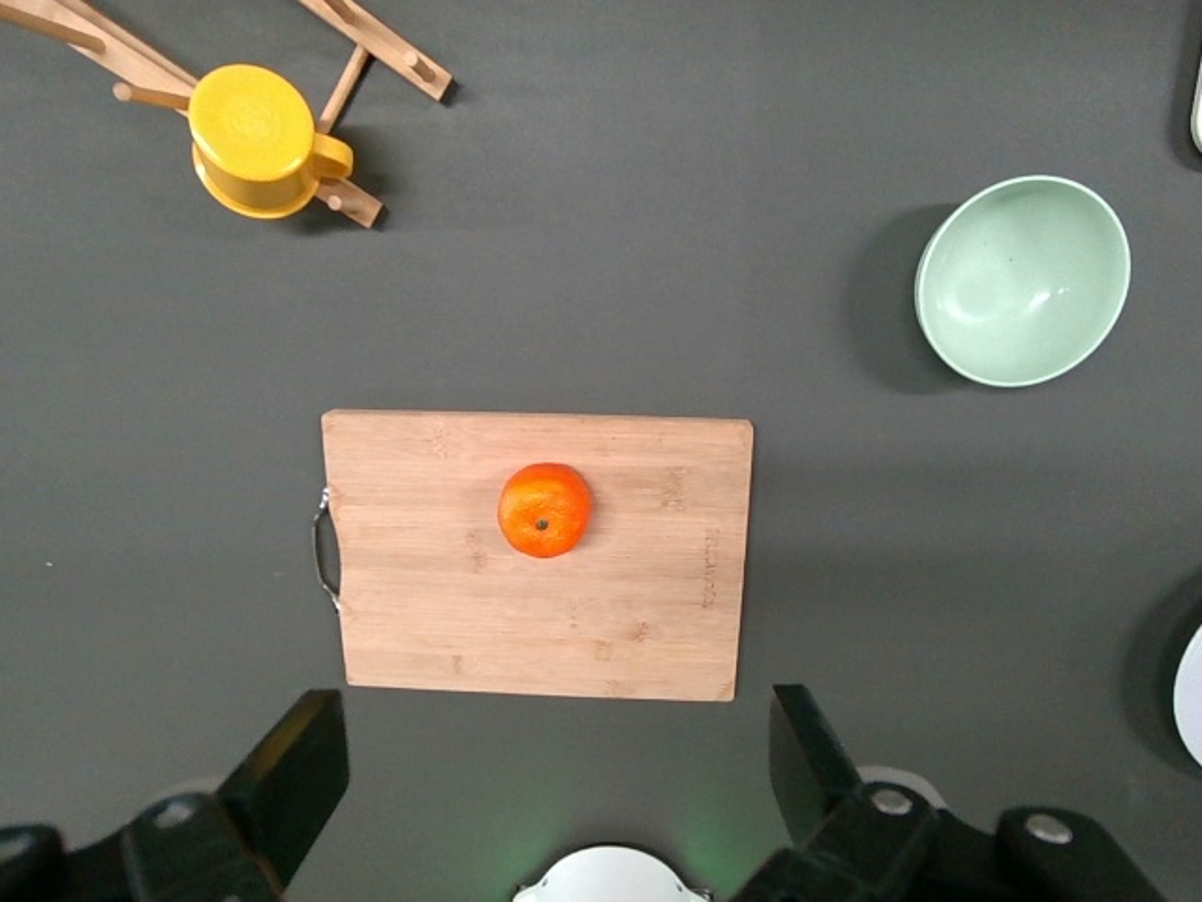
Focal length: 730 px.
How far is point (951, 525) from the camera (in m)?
0.572
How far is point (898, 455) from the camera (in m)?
0.560
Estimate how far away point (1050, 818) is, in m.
0.097
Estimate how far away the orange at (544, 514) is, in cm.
53.6
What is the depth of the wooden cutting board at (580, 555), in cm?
58.8
